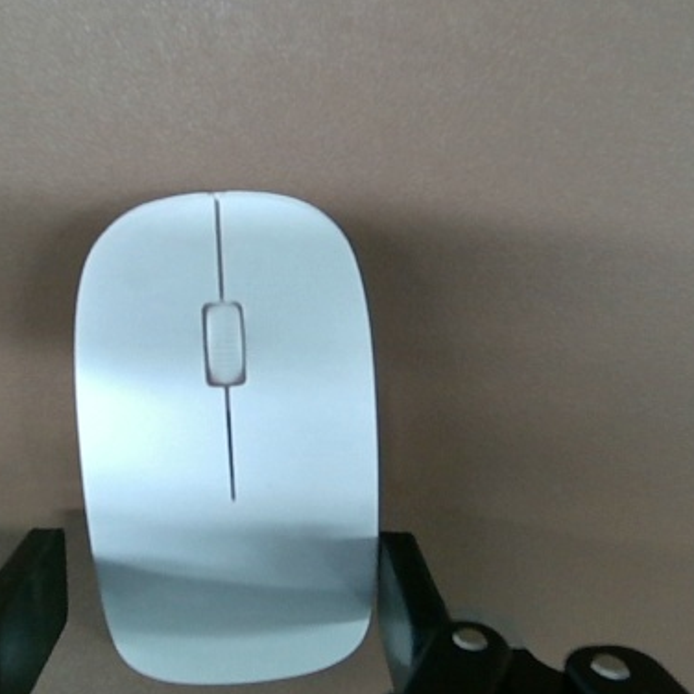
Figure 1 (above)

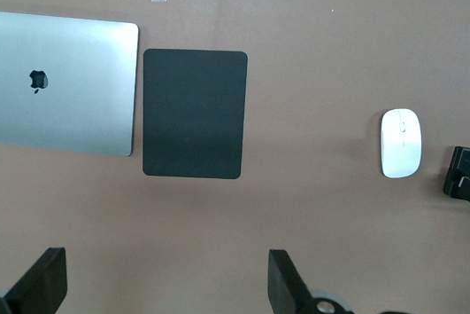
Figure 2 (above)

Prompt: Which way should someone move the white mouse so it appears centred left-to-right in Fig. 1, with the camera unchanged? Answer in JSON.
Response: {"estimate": "right"}

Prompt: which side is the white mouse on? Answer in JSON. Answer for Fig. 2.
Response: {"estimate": "right"}

